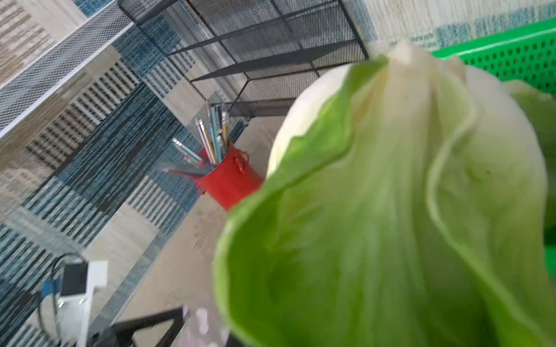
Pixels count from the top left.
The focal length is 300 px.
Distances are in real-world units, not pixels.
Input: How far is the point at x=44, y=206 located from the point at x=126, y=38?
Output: 356 mm
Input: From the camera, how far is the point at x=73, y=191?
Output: 594 mm
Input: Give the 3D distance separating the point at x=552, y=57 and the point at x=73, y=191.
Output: 773 mm
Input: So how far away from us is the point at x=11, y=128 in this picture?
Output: 510 mm
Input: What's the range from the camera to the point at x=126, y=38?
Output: 621 mm
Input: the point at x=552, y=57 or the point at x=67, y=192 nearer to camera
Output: The point at x=552, y=57
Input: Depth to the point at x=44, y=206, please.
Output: 563 mm
